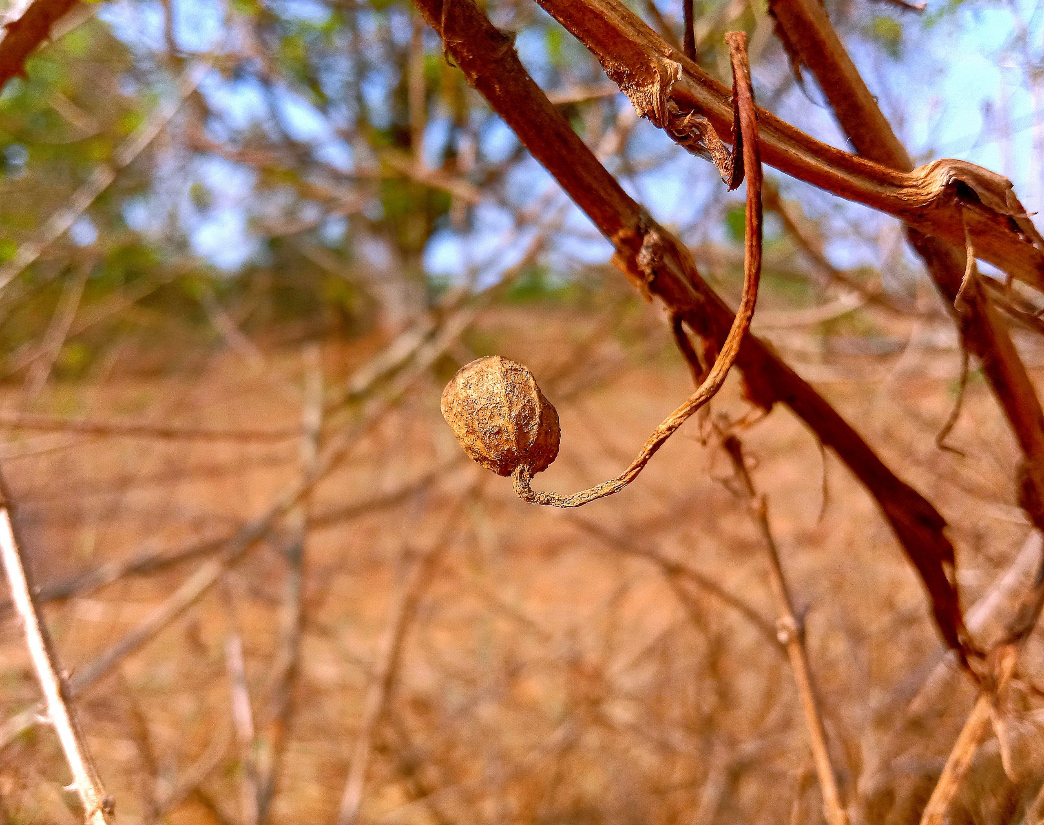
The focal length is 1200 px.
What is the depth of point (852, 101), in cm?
16.2
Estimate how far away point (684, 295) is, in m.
0.15
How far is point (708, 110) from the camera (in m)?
0.14
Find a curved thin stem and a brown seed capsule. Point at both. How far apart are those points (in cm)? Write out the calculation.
Curved thin stem: pixel (737, 324), depth ≈ 13.1 cm
Brown seed capsule: pixel (501, 416), depth ≈ 12.6 cm
Offset across the image ≈ 2.8 cm
Depth offset = 13.1 − 12.6 = 0.5 cm
Total distance = √(offset across the image² + depth offset²) = √(2.8² + 0.5²) = 2.8 cm
